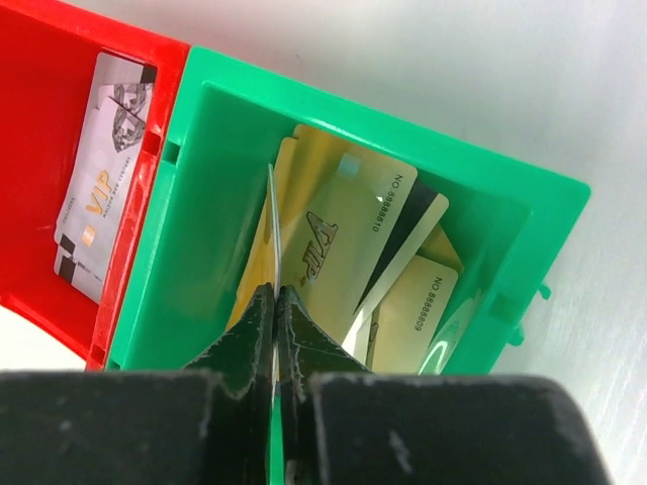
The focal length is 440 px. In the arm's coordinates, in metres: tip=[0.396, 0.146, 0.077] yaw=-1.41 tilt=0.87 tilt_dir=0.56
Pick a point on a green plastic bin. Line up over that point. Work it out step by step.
Green plastic bin: pixel (517, 204)
Spot straight below the gripper: (321, 272)
Error right in the picture ≈ 0.070 m
Error up in the picture ≈ 0.030 m
Picture right, in the arm's axes = (cos(yaw), sin(yaw)) = (cos(-1.41), sin(-1.41)) = (0.160, -0.987)
Picture up, in the arm's axes = (-sin(yaw), cos(yaw)) = (0.987, 0.160)
Move = error right · picture right + error up · picture up = 0.070 · (0.160, -0.987) + 0.030 · (0.987, 0.160) = (0.041, -0.064) m
New position = tip + move = (0.396, 0.146) + (0.041, -0.064) = (0.437, 0.082) m
Length of the move = √(0.041² + (-0.064)²) = 0.076 m
Lined up already (within 0.02 m)? 0.076 ≥ 0.02, so no
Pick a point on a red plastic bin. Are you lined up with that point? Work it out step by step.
Red plastic bin: pixel (31, 40)
Spot straight below the gripper: (321, 272)
Error right in the picture ≈ -0.132 m
Error up in the picture ≈ 0.104 m
Picture right, in the arm's axes = (cos(yaw), sin(yaw)) = (cos(-1.41), sin(-1.41)) = (0.160, -0.987)
Picture up, in the arm's axes = (-sin(yaw), cos(yaw)) = (0.987, 0.160)
Move = error right · picture right + error up · picture up = -0.132 · (0.160, -0.987) + 0.104 · (0.987, 0.160) = (0.082, 0.147) m
New position = tip + move = (0.396, 0.146) + (0.082, 0.147) = (0.478, 0.293) m
Length of the move = √(0.082² + 0.147²) = 0.168 m
Lined up (within 0.02 m)? 0.168 ≥ 0.02, so no
